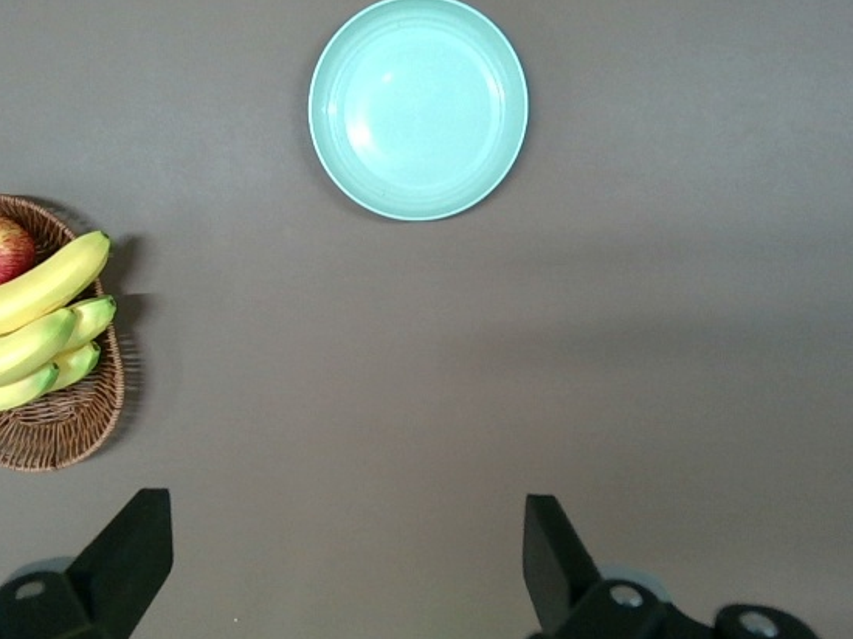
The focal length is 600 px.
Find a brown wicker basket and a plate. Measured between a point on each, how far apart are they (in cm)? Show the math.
Brown wicker basket: pixel (51, 433), depth ≈ 62.0 cm
Plate: pixel (417, 92), depth ≈ 56.1 cm
Difference in the image plane ≈ 50.3 cm
Depth difference = 62.0 − 56.1 = 5.9 cm
Distance = √(difference in the image plane² + depth difference²) = √(50.3² + 5.9²) = 50.6 cm
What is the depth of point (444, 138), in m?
0.57
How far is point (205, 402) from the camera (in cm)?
62.3
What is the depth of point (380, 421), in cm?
62.3
